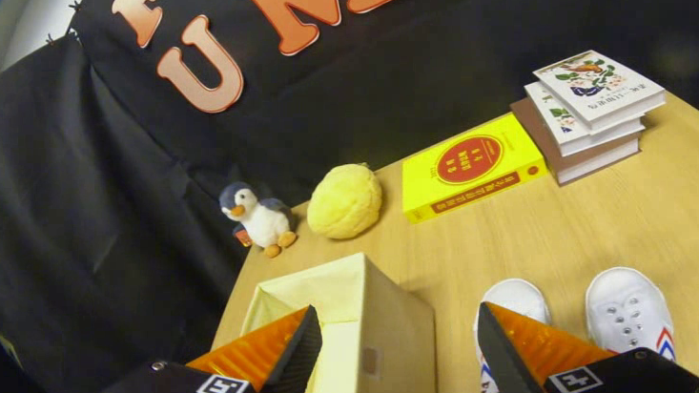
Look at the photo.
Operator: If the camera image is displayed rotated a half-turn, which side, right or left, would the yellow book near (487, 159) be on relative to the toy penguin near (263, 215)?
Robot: Left
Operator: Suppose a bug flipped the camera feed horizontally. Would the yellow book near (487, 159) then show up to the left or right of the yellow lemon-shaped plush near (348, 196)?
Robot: Left
